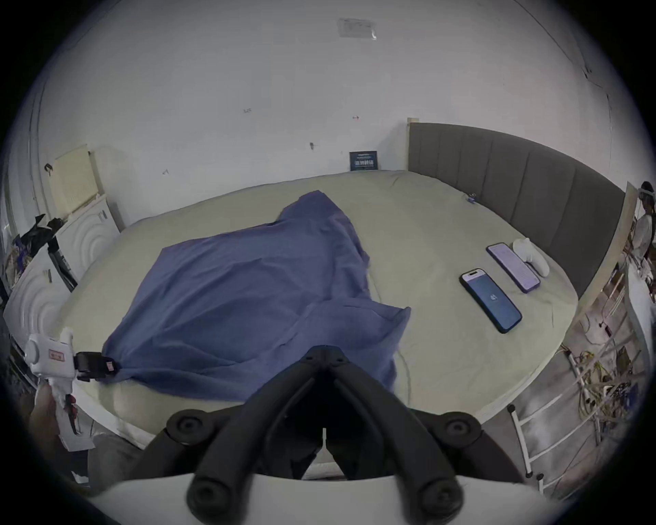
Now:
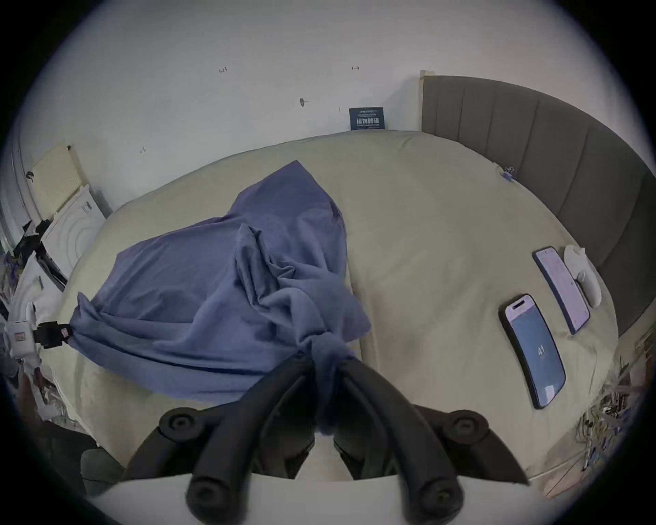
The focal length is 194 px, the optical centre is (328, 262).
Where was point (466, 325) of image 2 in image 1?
[438, 282]
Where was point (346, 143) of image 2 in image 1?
[349, 180]
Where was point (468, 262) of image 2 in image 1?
[438, 252]
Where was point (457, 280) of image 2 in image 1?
[431, 261]
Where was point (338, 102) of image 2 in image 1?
[341, 146]
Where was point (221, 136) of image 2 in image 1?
[242, 169]
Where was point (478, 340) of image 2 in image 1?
[447, 289]
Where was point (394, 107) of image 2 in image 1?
[386, 151]
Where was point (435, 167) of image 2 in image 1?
[416, 199]
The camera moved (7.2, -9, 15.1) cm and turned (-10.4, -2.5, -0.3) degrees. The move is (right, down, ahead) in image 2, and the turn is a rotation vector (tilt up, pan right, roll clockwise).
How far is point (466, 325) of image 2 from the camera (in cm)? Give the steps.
Same point in image 1: (438, 282)
Lens distortion: too large to triangulate
Depth by eye ≈ 17.3 cm
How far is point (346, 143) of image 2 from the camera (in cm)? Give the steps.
Same point in image 1: (349, 180)
Lens distortion: too large to triangulate
Depth by eye ≈ 62.2 cm
